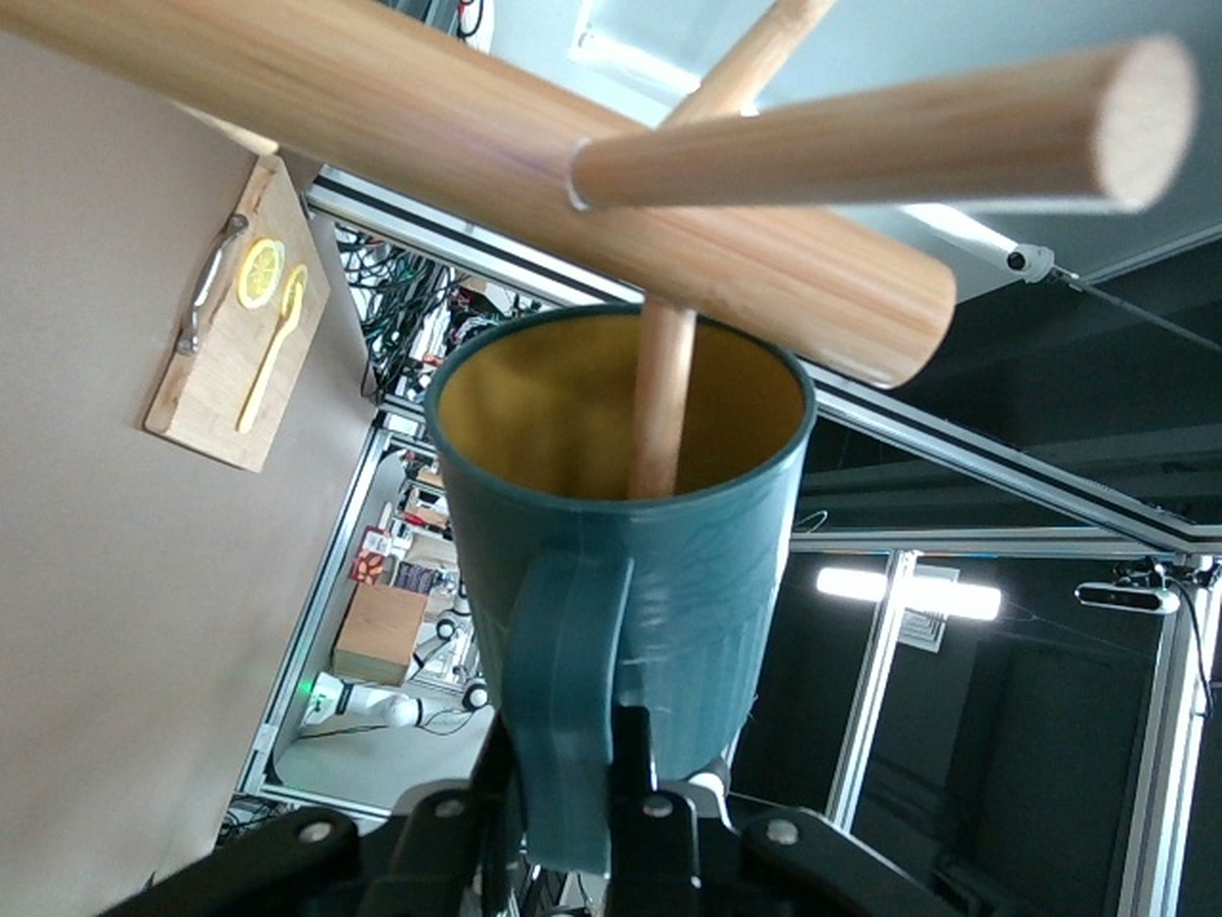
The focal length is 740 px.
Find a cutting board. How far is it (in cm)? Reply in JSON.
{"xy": [205, 386], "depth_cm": 59.7}
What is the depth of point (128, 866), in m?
0.969
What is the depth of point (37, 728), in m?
0.545
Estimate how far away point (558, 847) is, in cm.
13.6
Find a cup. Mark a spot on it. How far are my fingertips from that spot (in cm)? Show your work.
Where the fingertips would meet: at (570, 746), depth ≈ 16.4 cm
Cup: at (608, 597), depth ≈ 11.8 cm
Forward = object depth - fingertip depth = 11.8 - 16.4 = -4.6 cm
Right of the fingertips ≈ 0.9 cm
Down from the fingertips ≈ -4.2 cm
Total distance = √(forward² + right² + down²) = √((-4.6)² + 0.9² + (-4.2)²) = 6.3 cm
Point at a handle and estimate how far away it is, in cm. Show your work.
Location: (562, 648)
Edge pixels: (502, 705), (610, 713)
Apparent size = √((610 - 502)² + (713 - 705)²) = 108 px
Actual size ≈ 1.7 cm
Distance from the camera = focal length · actual size / apparent size = 740 · 1.7 / 108 = 11.6 cm
